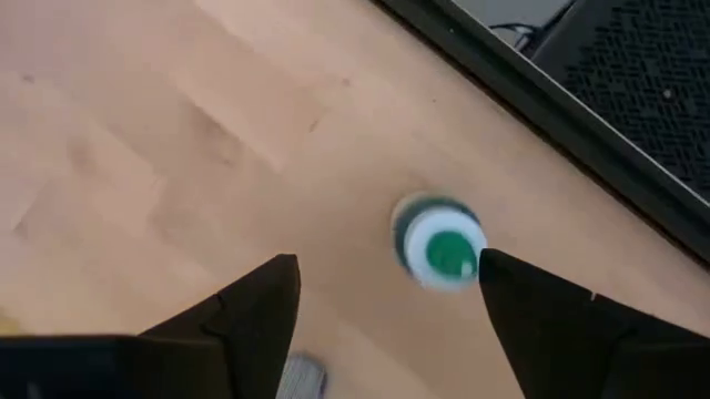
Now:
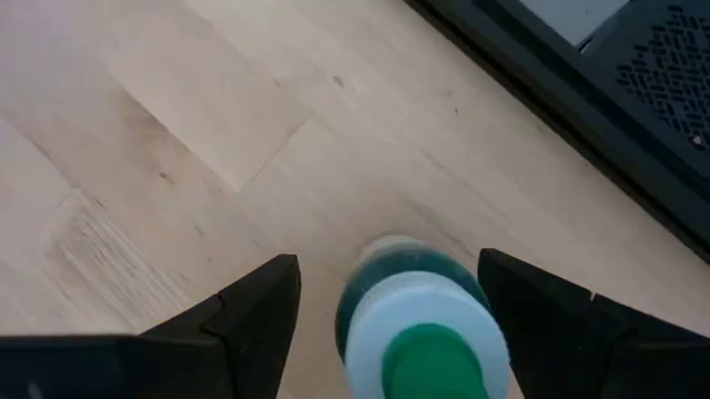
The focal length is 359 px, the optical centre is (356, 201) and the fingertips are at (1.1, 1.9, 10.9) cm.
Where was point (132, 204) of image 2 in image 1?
[206, 185]
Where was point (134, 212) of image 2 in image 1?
[208, 190]
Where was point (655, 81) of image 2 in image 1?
[598, 79]
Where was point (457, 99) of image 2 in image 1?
[434, 91]
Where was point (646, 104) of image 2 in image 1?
[591, 102]
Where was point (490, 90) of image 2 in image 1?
[460, 84]
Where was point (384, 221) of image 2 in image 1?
[395, 187]
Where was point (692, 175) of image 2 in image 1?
[617, 155]
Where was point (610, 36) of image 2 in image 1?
[558, 37]
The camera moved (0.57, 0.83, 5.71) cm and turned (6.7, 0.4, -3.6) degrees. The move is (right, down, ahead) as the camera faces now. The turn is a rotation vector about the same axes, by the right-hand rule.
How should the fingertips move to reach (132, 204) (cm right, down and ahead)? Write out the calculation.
Match in image 1: (206, 185)
Lens distortion: small
Without the rotation = (206, 185) rotated by (-6.7, -0.4, 3.6) degrees = (203, 218)
Parallax in x = 203 − 132 = 71 px
Pixels from centre = 203 − 356 = -153 px
Depth = (focal length × move right − pixels from centre × move ahead) ÷ parallax = (359 × 0.57 − (-153) × 5.71) ÷ 71 = (204.63 − (-873.63)) ÷ 71 = 1078.26 ÷ 71 = 15.2 cm
Right of the camera = (x − centre x) × depth ÷ focal length = (132 − 356) × 15.2 ÷ 359 = -9.5 cm
Down from the camera = (y − centre y) × depth ÷ focal length = (204 − 201) × 15.2 ÷ 359 = 0.1 cm
From the fingertips = (right, down, depth) − fingertips = (-9.5, 0.1, 15.2) − (1.1, 1.9, 10.9) = (-10.6, -1.8, 4.3) cm
Between the fingers? no
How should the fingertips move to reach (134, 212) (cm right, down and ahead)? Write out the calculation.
Match in image 1: (208, 190)
Lens distortion: small
Without the rotation = (208, 190) rotated by (-6.7, -0.4, 3.6) degrees = (204, 223)
Parallax in x = 204 − 134 = 70 px
Pixels from centre = 204 − 356 = -152 px
Depth = (focal length × move right − pixels from centre × move ahead) ÷ parallax = (359 × 0.57 − (-152) × 5.71) ÷ 70 = (204.63 − (-867.92)) ÷ 70 = 1072.55 ÷ 70 = 15.3 cm
Right of the camera = (x − centre x) × depth ÷ focal length = (134 − 356) × 15.3 ÷ 359 = -9.5 cm
Down from the camera = (y − centre y) × depth ÷ focal length = (212 − 201) × 15.3 ÷ 359 = 0.5 cm
From the fingertips = (right, down, depth) − fingertips = (-9.5, 0.5, 15.3) − (1.1, 1.9, 10.9) = (-10.6, -1.4, 4.4) cm
Between the fingers? no
